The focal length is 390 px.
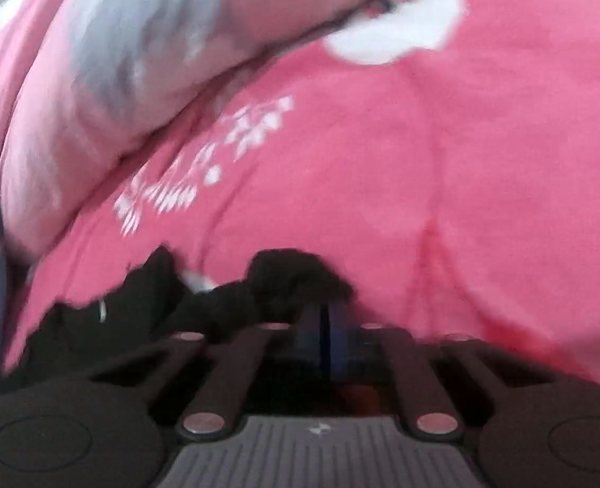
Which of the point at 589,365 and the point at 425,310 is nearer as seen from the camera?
the point at 589,365

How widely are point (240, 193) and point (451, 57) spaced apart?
17.6 centimetres

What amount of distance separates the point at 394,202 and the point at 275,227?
3.22 inches

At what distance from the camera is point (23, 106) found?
338 millimetres

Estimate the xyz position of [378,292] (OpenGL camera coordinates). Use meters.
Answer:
(0.039, -0.024, -0.192)

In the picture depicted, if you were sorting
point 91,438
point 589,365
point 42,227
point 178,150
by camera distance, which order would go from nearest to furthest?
point 91,438, point 589,365, point 178,150, point 42,227

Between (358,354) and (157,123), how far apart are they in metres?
0.273

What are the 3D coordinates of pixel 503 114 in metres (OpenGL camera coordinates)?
(0.110, 0.069, -0.183)

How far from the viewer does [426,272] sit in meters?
0.181

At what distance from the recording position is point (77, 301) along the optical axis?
1.264 feet

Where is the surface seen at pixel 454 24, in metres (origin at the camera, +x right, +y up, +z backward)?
(0.103, 0.145, -0.216)

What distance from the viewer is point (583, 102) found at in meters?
0.155

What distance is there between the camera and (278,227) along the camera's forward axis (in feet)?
0.820

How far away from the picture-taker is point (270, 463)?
0.165 feet

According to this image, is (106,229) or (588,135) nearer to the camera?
(588,135)

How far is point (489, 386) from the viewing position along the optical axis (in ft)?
0.212

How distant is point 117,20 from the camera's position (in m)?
0.229

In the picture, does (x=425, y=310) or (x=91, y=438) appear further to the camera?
(x=425, y=310)

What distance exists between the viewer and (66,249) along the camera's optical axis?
0.456 m

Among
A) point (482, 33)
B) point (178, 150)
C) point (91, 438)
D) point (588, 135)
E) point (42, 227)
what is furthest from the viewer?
point (42, 227)

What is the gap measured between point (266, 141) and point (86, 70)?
159 mm

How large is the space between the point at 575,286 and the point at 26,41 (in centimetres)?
60.3

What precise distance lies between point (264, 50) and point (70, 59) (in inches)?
6.68
